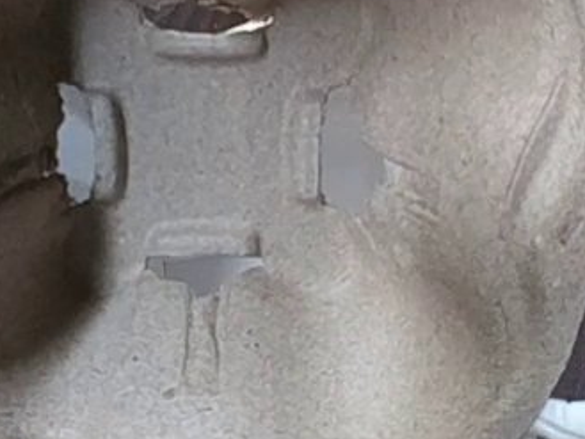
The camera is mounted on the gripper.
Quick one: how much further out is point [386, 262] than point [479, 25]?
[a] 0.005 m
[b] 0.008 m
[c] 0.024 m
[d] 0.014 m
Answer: [c]
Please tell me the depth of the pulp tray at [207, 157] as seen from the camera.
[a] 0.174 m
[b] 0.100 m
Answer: [b]
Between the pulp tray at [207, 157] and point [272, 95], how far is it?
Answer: 0.015 m.
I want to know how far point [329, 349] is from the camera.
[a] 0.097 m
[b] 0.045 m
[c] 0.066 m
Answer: [a]
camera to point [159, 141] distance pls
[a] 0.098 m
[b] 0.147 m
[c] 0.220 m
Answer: [a]
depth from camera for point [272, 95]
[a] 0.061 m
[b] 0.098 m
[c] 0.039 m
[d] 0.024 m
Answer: [b]
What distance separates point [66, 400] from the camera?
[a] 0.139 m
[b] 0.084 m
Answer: [b]
